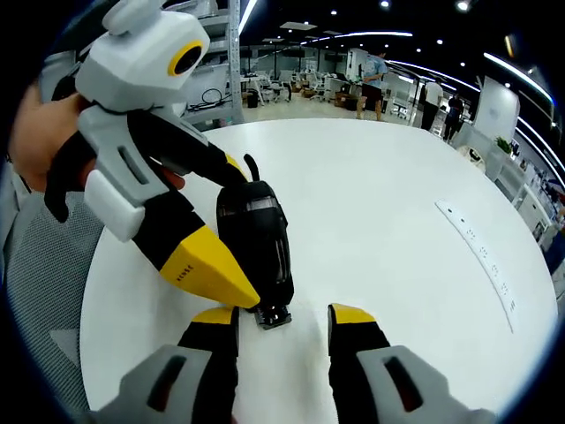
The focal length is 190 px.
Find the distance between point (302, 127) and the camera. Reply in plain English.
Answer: Point (302, 127) lies at roughly 42.6 cm from the camera.
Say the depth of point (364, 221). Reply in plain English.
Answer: From where the picture was taken, point (364, 221) is about 21.0 cm away.
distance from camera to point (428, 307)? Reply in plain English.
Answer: Measured from the camera, point (428, 307) is 13.0 cm away.
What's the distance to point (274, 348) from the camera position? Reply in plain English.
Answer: From the lens, point (274, 348) is about 11.8 cm away.
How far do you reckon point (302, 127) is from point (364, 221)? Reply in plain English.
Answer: The distance of point (302, 127) from point (364, 221) is about 32.0 cm.
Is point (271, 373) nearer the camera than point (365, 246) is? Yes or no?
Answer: yes
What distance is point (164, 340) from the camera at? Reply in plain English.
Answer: In camera coordinates, point (164, 340) has a depth of 11.0 cm.
